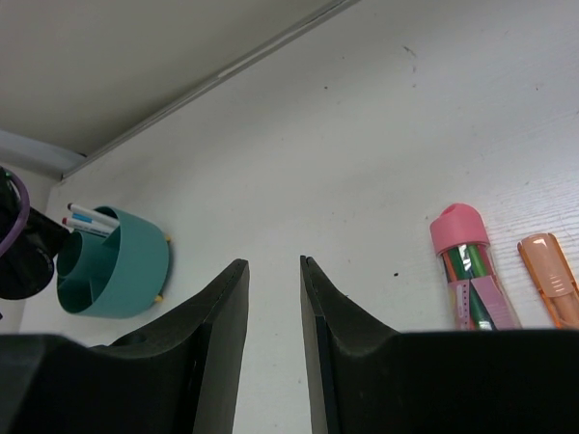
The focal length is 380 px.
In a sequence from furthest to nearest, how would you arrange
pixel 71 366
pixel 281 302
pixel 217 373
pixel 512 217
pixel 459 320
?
pixel 281 302 > pixel 512 217 > pixel 459 320 > pixel 217 373 > pixel 71 366

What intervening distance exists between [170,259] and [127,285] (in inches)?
3.47

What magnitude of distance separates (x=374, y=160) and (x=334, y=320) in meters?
0.351

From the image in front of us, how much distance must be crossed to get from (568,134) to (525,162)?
0.127 feet

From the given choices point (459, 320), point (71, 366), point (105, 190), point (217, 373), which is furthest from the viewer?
point (105, 190)

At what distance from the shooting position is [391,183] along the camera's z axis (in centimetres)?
39.6

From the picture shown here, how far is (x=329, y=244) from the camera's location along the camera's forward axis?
1.360ft

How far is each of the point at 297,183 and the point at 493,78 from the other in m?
0.233

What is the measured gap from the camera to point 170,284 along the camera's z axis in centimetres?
53.9

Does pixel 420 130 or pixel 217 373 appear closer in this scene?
pixel 217 373

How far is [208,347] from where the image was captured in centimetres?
7.7

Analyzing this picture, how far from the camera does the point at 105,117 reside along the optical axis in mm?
783

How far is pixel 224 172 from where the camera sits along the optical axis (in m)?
0.552

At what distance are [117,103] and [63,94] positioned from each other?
9.4 centimetres

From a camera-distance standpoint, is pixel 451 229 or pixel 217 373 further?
pixel 451 229

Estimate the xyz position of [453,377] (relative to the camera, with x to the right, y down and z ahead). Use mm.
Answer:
(13, 13, 31)

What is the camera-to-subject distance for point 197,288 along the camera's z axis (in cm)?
50.6

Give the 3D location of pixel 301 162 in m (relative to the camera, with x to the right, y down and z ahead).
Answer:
(0.015, -0.068, 0.474)

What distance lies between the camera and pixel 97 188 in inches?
29.91

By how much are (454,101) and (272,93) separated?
26.0cm

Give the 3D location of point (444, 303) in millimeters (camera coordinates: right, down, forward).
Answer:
(135, 75, 331)

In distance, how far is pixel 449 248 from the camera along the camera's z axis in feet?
1.003
